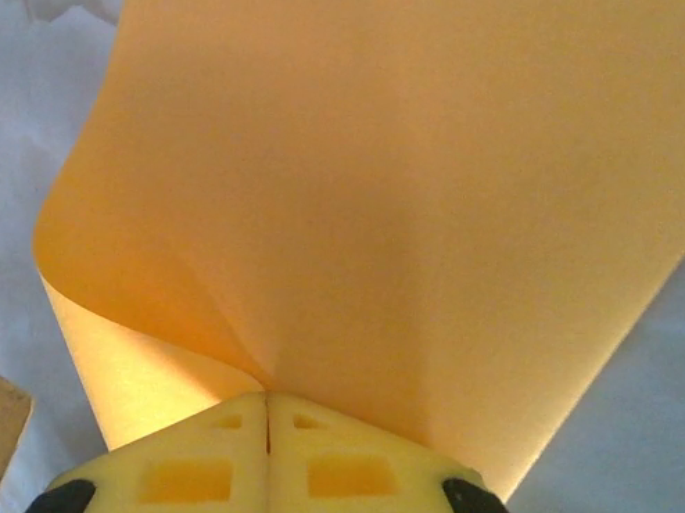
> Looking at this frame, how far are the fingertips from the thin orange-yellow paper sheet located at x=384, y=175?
4.7 cm
